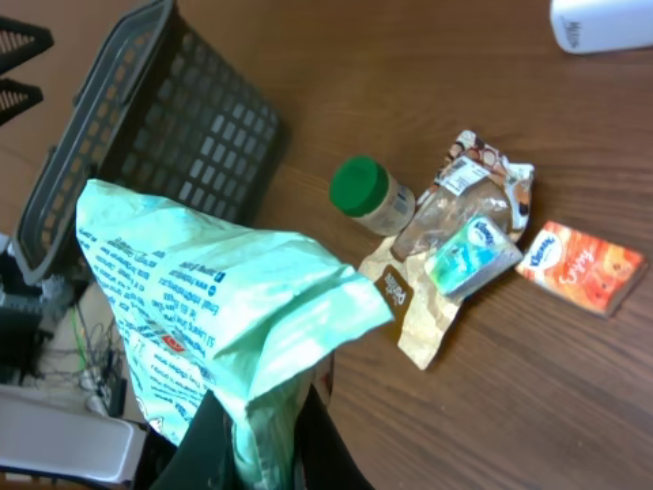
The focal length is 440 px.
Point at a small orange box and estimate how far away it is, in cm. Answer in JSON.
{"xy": [582, 266], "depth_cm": 35.1}
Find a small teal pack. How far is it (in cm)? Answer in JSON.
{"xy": [472, 256], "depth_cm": 38.8}
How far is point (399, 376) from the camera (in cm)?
45.9
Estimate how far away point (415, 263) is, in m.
0.451
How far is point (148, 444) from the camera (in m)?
0.457
